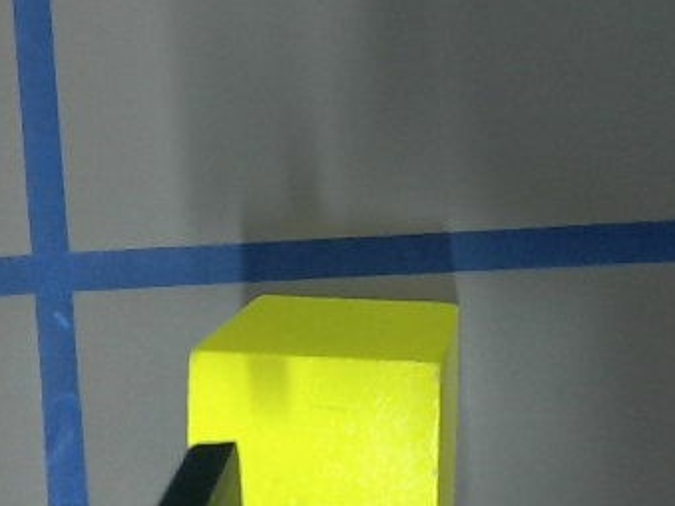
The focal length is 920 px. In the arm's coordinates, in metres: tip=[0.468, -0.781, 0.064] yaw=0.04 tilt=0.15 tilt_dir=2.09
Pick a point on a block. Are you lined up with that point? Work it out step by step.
Block: pixel (331, 393)
Spot straight below the gripper: (517, 370)
Gap right in the image ≈ -0.036 m
Gap up in the image ≈ 0.007 m, after correcting for the viewing angle (in raw pixels, the point is below the landing spot)
Image right, in the arm's axes = (cos(yaw), sin(yaw)) = (cos(0.04), sin(0.04)) = (0.999, 0.040)
Image up, in the arm's axes = (-sin(yaw), cos(yaw)) = (-0.040, 0.999)
Move = gap right * image right + gap up * image up = -0.036 * (0.999, 0.040) + 0.007 * (-0.040, 0.999) = (-0.036, 0.006) m
Target = tip + move = (0.468, -0.781) + (-0.036, 0.006) = (0.432, -0.775) m
Length of the move = sqrt((-0.036)^2 + 0.006^2) = 0.036 m
Lined up (within 0.02 m)? 0.036 >= 0.02, so no
